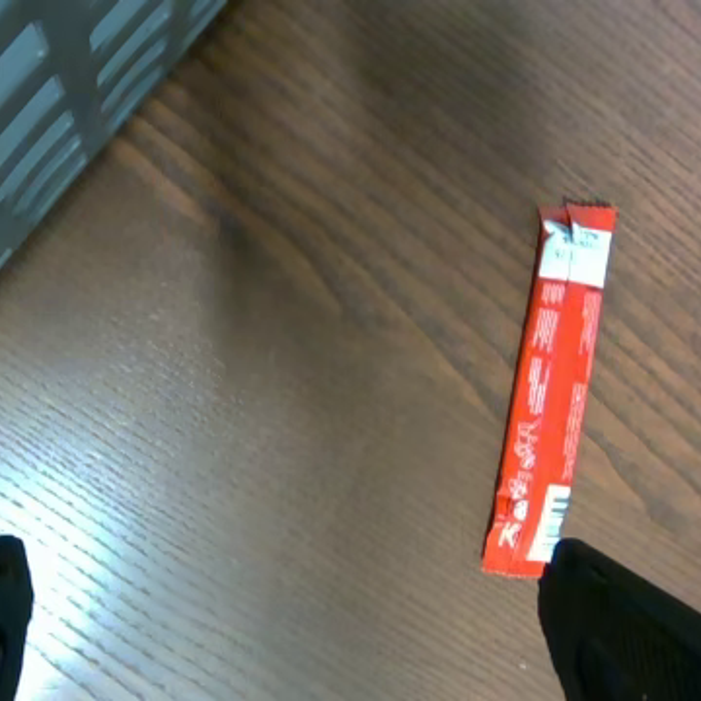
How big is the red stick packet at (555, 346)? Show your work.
Real span ≈ 15.7 cm
Opposite edges: (518, 575), (579, 204)
Apparent span = sqrt((579 - 518)^2 + (575 - 204)^2) = 376 px
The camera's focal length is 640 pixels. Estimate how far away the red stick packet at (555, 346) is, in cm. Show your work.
Distance from the camera = focal length * real span / apparent span = 640 * 15.7 / 376 = 26.7 cm
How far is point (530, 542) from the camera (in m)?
0.258
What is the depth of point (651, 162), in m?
0.274
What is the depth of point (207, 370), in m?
0.248
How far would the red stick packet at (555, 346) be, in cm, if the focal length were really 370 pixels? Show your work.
Distance from the camera = focal length * real span / apparent span = 370 * 15.7 / 376 = 15.4 cm
